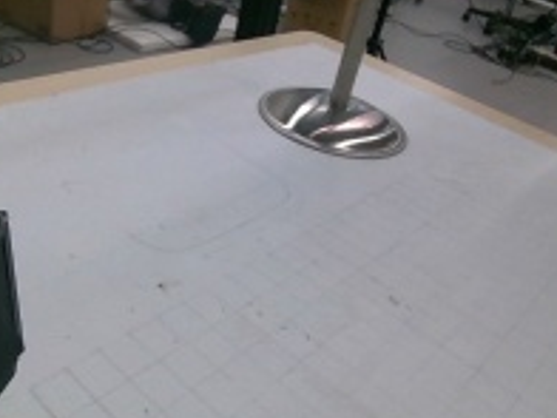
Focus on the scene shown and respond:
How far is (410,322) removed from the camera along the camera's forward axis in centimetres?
38.5

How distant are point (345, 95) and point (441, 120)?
0.489 feet

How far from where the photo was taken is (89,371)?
0.296 meters

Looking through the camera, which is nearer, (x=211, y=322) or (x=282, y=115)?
(x=211, y=322)

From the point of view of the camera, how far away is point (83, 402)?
0.280 metres

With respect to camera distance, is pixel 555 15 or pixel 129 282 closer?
pixel 129 282

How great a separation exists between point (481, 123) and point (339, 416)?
19.60 inches

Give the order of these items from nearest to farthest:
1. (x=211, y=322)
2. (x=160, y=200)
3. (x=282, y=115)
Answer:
(x=211, y=322) < (x=160, y=200) < (x=282, y=115)

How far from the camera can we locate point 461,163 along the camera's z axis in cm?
61.0

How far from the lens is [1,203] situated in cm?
39.0

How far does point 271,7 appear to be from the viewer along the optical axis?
6.194ft

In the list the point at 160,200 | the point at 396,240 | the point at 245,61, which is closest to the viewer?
the point at 160,200

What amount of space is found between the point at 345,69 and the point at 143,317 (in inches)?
13.76

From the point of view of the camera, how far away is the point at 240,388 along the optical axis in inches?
12.22

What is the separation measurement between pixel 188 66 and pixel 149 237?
0.318 meters

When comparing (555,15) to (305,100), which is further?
(555,15)

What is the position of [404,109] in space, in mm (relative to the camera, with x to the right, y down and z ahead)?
(141, -112, 703)

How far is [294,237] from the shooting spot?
1.425ft

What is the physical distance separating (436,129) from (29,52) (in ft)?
6.335

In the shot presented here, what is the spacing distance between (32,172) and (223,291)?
17.0 centimetres

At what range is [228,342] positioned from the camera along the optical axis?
33.4cm

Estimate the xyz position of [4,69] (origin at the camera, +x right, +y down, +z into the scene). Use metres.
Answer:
(-0.937, -0.475, 2.047)

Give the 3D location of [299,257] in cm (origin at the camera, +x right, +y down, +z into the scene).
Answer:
(1.4, 3.2, 41.6)
